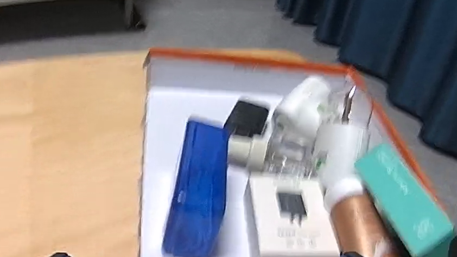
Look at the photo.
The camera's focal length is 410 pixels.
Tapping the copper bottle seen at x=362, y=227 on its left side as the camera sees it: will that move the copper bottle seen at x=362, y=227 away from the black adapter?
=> yes
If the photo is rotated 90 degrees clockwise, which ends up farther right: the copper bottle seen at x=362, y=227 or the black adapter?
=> the black adapter
